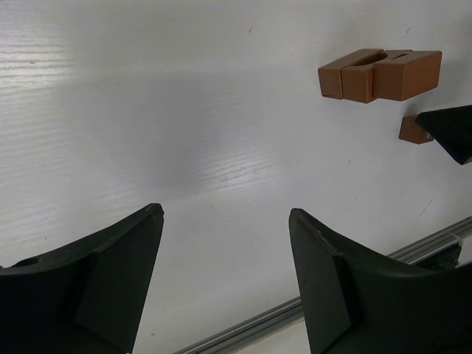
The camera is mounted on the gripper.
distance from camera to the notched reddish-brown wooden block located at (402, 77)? 0.227 meters
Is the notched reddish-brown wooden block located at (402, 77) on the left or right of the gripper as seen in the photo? right
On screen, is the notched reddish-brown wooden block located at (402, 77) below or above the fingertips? above
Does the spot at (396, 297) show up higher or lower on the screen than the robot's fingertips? lower
